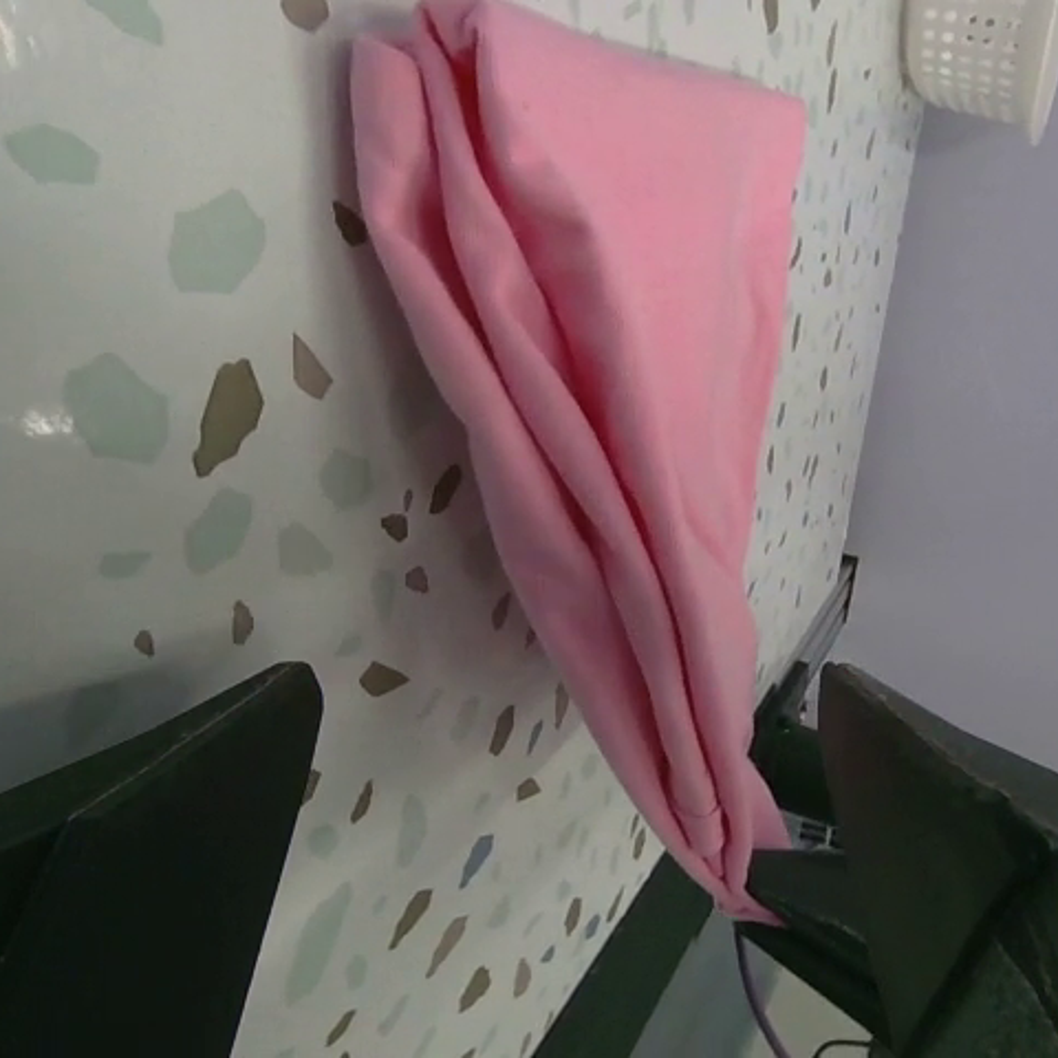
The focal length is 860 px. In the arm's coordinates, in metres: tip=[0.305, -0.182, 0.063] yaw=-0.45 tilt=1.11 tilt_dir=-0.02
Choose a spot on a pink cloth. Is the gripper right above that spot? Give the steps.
Pink cloth: at (576, 197)
Where the gripper would land: (309, 593)
Gap right in the image ≈ 0.049 m
Gap up in the image ≈ 0.073 m
Image right, in the arm's axes = (cos(yaw), sin(yaw)) = (cos(-0.45), sin(-0.45)) = (0.900, -0.435)
Image up, in the arm's axes = (-sin(yaw), cos(yaw)) = (0.435, 0.900)
Move = gap right · image right + gap up · image up = 0.049 · (0.900, -0.435) + 0.073 · (0.435, 0.900) = (0.076, 0.044) m
Target = tip + move = (0.305, -0.182) + (0.076, 0.044) = (0.381, -0.138) m
Distance to move = √(0.076² + 0.044²) = 0.088 m
Lined up (within 0.02 m)? 0.088 ≥ 0.02, so no
